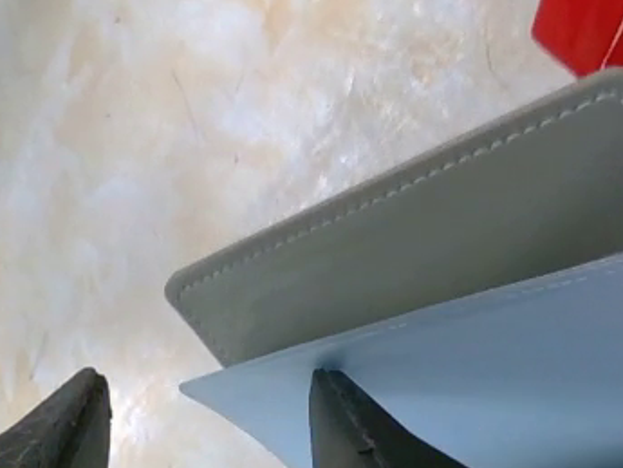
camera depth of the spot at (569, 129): 127 millimetres
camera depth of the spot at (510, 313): 128 millimetres
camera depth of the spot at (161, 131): 227 millimetres
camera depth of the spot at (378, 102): 192 millimetres
